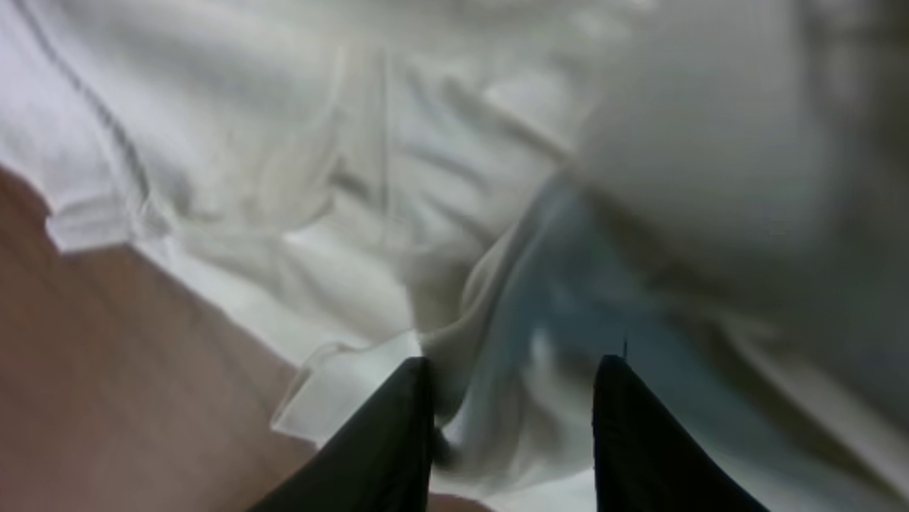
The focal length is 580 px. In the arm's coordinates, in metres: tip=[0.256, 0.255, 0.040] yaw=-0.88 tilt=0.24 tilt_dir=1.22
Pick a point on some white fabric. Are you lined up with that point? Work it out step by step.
White fabric: pixel (396, 106)
Spot straight below the gripper: (532, 319)
Offset right in the image ~ -0.031 m
Offset up in the image ~ 0.046 m
Image right, in the arm's axes = (cos(yaw), sin(yaw)) = (cos(-0.88), sin(-0.88)) = (0.637, -0.771)
Image up, in the arm's axes = (-sin(yaw), cos(yaw)) = (0.771, 0.637)
Move = offset right * image right + offset up * image up = -0.031 * (0.637, -0.771) + 0.046 * (0.771, 0.637) = (0.016, 0.053) m
Goal = tip + move = (0.256, 0.255) + (0.016, 0.053) = (0.272, 0.308) m
Distance to move = sqrt(0.016**2 + 0.053**2) = 0.055 m
Lined up (within 0.02 m)? 0.055 >= 0.02, so no
